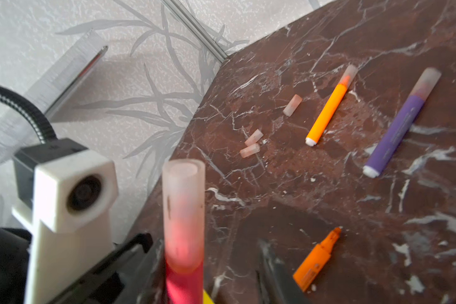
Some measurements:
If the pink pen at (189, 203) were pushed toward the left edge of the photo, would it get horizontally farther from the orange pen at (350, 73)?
yes
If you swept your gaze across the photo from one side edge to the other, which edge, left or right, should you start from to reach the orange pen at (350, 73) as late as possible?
left
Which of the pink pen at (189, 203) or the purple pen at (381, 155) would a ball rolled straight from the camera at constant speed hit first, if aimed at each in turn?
the pink pen
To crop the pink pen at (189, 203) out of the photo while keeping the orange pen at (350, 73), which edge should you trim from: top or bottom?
bottom
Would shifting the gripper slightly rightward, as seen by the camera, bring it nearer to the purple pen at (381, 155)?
yes
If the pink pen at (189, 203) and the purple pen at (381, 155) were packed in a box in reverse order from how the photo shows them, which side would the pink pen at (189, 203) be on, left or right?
right
